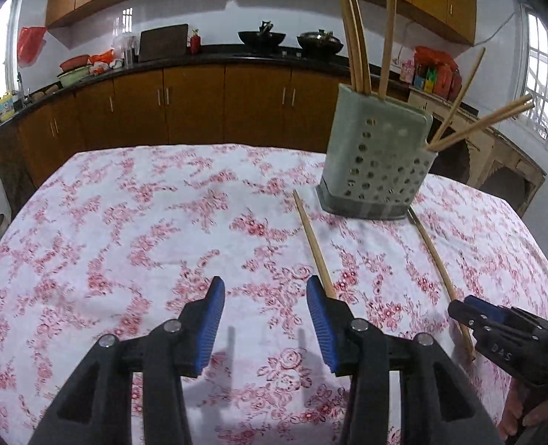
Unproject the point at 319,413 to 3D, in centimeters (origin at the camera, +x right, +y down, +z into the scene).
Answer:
(3.3, 13.0, 11.4)

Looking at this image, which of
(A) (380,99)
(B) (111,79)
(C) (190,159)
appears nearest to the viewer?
(A) (380,99)

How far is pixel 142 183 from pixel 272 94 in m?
1.187

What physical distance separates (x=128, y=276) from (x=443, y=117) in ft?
4.485

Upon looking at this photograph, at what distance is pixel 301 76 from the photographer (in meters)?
1.143

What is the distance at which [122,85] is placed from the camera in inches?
40.83

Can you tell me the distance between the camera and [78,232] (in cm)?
20.0

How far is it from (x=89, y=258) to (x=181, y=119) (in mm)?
1351

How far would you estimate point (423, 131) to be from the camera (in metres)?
0.191

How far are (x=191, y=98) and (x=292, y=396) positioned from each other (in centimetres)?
146.9

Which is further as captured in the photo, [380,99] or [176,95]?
[176,95]

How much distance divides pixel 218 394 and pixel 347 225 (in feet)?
0.721

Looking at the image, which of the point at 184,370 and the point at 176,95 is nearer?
the point at 184,370

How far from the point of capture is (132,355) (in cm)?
6.2

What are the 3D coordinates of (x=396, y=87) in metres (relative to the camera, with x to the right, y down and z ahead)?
(0.804, -0.876, 1.140)

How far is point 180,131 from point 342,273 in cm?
145.8

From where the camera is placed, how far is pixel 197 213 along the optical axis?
0.248m

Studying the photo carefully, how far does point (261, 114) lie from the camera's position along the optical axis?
1.298 m

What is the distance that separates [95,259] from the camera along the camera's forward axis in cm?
18.0

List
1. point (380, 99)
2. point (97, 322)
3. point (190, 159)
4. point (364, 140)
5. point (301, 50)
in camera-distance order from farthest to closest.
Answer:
point (301, 50), point (190, 159), point (364, 140), point (380, 99), point (97, 322)

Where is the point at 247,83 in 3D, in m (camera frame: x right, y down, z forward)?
(-0.150, -0.815, 1.159)

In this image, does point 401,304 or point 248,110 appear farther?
point 248,110

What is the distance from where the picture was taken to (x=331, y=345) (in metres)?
0.074
